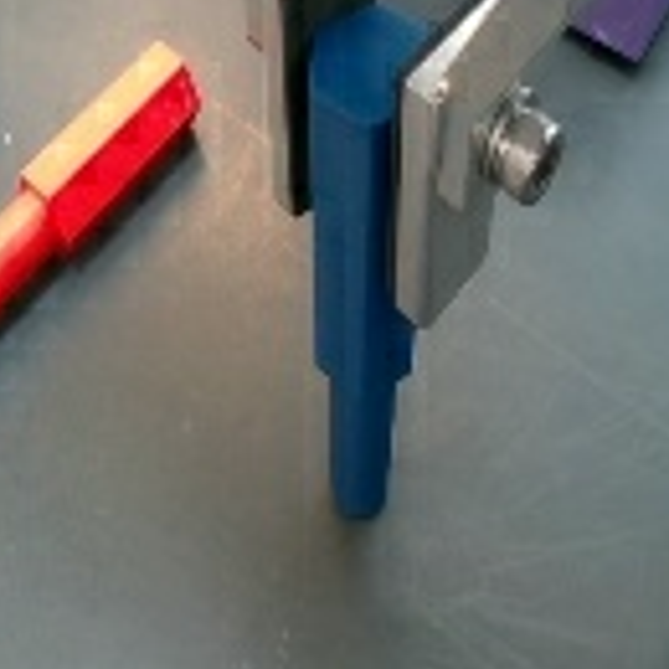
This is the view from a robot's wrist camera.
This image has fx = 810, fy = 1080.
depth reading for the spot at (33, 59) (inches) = 11
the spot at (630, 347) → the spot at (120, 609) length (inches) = 6
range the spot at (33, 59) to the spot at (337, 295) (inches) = 7
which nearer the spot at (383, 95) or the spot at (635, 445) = spot at (383, 95)
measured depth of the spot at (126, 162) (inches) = 9
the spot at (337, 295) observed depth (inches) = 6
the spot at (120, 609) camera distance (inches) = 7
